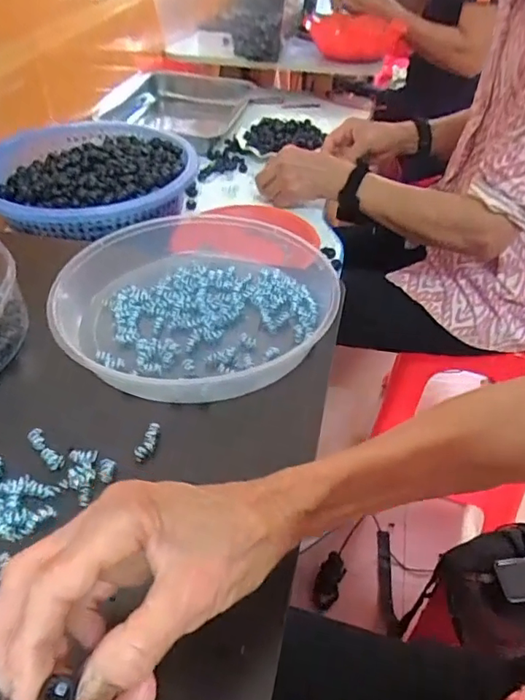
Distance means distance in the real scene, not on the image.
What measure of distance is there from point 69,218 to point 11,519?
40.2cm

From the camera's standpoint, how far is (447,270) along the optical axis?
823 millimetres

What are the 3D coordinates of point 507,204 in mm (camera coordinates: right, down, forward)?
(290, -172, 627)

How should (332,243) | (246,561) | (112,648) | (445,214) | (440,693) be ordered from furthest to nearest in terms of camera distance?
1. (332,243)
2. (445,214)
3. (440,693)
4. (246,561)
5. (112,648)

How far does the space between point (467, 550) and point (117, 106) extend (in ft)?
3.933

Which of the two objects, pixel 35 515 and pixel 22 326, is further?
pixel 22 326

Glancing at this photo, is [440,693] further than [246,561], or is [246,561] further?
[440,693]

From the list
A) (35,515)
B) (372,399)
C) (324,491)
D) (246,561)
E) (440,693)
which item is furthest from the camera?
(372,399)

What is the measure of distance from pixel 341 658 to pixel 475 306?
1.737ft

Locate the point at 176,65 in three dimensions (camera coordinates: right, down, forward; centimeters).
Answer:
(-20.1, -67.3, 130.5)

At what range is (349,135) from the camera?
87.0cm

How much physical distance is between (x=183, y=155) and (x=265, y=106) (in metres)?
0.527

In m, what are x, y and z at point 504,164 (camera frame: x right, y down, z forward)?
(0.279, -0.213, 0.612)

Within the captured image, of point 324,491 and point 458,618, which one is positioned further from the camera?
point 458,618

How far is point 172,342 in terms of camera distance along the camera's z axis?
44.8 centimetres

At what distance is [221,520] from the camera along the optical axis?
23.5 cm

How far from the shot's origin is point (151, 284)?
514 millimetres

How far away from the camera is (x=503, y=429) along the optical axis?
0.308 m

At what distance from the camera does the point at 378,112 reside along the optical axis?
1208mm

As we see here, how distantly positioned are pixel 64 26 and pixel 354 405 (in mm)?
1151

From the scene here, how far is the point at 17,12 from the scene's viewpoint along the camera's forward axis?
1.228 metres

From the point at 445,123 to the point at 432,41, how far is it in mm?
420

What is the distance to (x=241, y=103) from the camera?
1236 millimetres
